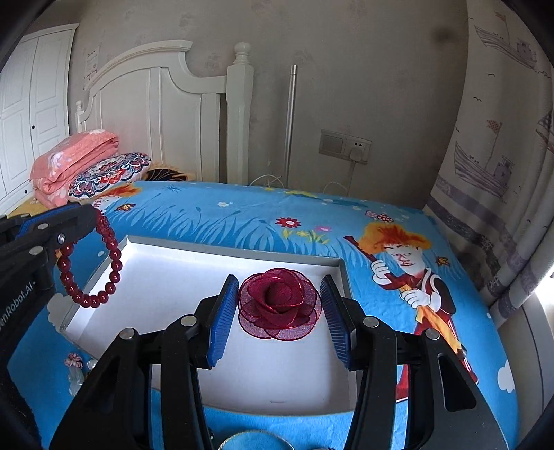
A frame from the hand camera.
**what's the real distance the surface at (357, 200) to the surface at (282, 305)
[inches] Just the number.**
16.5

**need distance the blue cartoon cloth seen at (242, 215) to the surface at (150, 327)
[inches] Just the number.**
9.6

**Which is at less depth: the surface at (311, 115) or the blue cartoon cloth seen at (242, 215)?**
blue cartoon cloth seen at (242, 215)

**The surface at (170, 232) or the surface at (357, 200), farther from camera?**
surface at (357, 200)

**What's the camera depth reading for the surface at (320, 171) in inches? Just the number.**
29.8

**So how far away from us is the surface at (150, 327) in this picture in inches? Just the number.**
6.9

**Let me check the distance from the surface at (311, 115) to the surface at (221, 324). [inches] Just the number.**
29.0

